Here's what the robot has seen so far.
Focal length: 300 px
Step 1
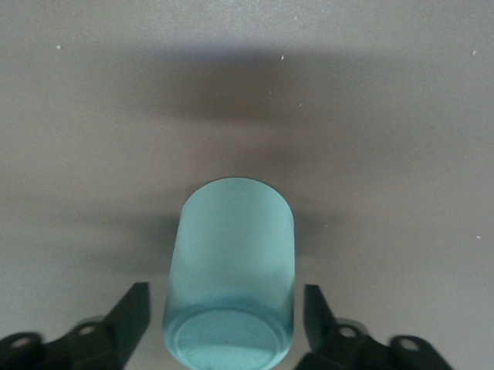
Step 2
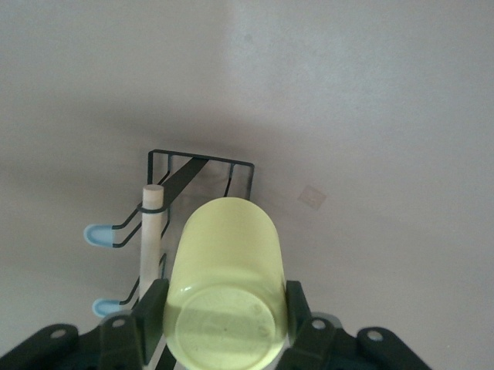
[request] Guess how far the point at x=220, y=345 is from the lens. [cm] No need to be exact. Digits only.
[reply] 14
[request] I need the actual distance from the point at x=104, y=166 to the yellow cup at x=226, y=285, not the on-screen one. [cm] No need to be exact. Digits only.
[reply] 32
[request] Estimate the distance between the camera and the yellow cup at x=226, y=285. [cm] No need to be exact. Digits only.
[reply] 13
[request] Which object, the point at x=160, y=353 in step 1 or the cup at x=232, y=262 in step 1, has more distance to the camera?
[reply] point at x=160, y=353 in step 1
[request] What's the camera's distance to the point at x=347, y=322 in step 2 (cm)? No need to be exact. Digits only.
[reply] 43
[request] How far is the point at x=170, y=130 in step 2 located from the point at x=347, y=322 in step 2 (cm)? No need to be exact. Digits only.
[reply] 36
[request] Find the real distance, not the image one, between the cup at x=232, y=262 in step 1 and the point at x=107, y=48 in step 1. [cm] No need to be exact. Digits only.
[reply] 12
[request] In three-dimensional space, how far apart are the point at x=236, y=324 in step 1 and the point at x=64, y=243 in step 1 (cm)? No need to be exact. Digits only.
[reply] 15
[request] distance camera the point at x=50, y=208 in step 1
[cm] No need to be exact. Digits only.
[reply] 19
